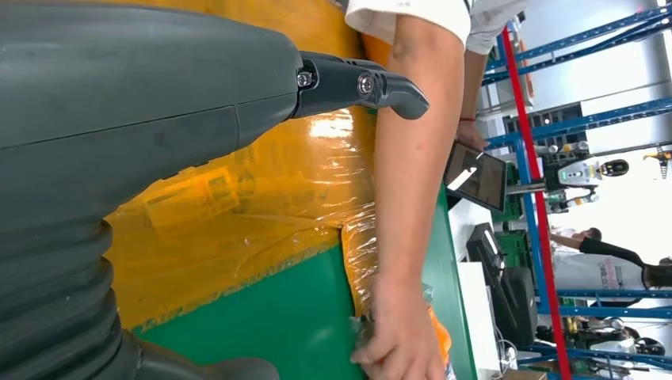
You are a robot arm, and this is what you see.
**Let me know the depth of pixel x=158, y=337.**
22.5 cm.

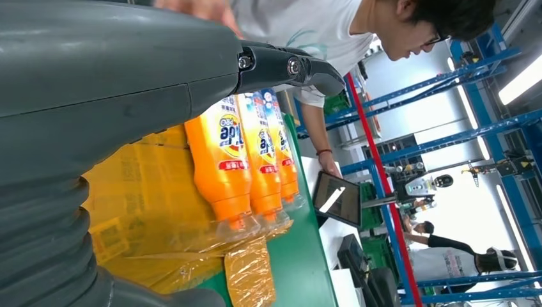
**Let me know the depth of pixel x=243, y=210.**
36.4 cm.

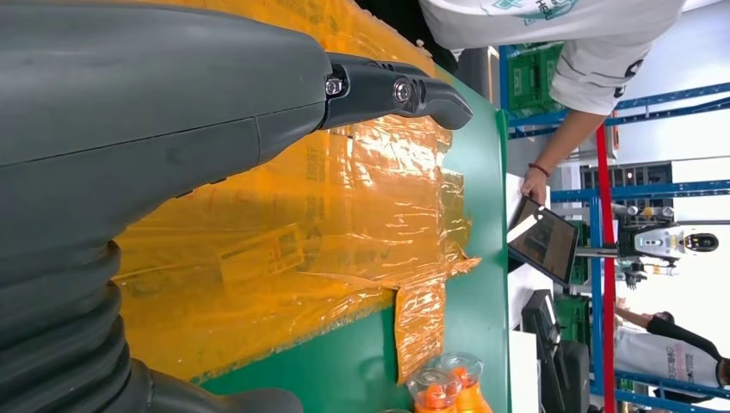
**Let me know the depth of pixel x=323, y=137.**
33.0 cm.

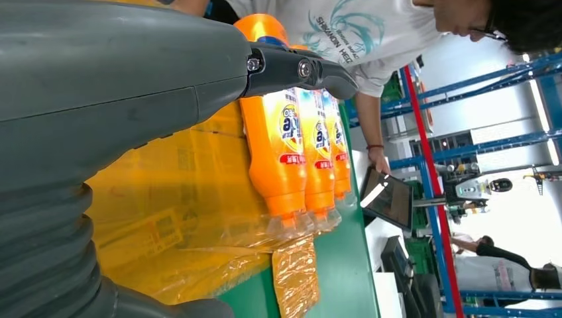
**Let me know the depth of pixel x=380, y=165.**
93.0 cm.

